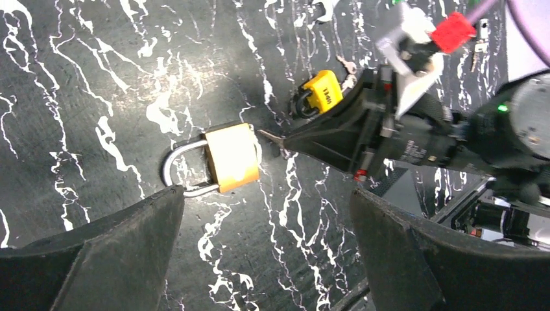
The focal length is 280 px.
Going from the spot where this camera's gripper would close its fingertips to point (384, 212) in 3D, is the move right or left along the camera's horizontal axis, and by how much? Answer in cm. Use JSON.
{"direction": "right", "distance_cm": 4.6}

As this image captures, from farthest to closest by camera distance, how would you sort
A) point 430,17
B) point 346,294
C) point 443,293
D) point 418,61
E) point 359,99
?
point 430,17
point 346,294
point 359,99
point 418,61
point 443,293

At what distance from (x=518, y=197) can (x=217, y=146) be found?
0.908 feet

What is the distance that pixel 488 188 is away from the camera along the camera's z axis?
2.289 feet

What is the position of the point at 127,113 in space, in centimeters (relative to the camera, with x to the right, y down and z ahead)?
(-13.2, -4.1, 25.8)

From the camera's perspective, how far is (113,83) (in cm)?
24.9

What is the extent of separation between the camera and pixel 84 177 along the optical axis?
24.4 centimetres

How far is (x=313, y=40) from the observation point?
0.365 m

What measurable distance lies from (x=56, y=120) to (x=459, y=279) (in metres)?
0.283

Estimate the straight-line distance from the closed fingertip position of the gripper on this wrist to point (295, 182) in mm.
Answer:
225

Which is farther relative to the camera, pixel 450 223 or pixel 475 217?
pixel 475 217

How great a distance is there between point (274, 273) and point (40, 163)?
0.920 ft

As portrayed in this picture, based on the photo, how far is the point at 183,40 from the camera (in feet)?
0.912

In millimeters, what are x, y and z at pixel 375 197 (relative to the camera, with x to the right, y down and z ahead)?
(46, 17, 121)

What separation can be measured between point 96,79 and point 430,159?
30.6cm

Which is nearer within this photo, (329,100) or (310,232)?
(329,100)

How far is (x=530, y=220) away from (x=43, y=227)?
778 mm

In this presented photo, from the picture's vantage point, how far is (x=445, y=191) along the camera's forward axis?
23.28 inches

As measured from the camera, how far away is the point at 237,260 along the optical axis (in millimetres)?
335

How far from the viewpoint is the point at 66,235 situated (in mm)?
83

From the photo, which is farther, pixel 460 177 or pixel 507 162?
pixel 460 177

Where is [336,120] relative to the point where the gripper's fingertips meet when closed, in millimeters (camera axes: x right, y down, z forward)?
(67, -54, 120)

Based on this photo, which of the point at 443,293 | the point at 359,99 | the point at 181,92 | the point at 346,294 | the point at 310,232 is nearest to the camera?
the point at 443,293

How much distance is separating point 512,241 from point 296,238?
529mm

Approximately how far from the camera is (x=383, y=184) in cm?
45.9

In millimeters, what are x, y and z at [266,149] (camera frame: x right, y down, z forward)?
(-4, -11, 342)

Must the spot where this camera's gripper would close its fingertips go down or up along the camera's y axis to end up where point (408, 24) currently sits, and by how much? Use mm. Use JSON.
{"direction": "up", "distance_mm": 106}
